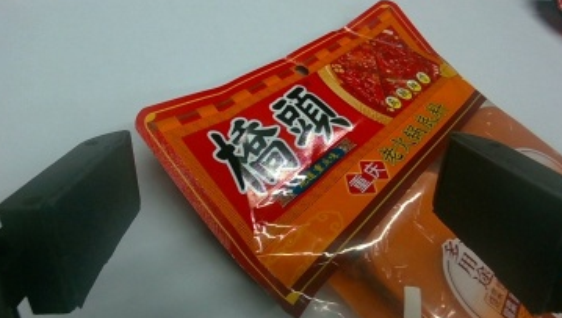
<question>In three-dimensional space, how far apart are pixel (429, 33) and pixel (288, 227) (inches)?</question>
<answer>7.9in</answer>
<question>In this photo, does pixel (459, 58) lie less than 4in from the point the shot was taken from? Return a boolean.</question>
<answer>false</answer>
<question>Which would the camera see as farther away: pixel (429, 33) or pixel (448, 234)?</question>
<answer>pixel (429, 33)</answer>
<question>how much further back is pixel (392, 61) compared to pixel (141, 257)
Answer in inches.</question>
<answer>3.4in</answer>
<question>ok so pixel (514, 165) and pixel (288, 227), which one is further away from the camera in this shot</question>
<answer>pixel (288, 227)</answer>
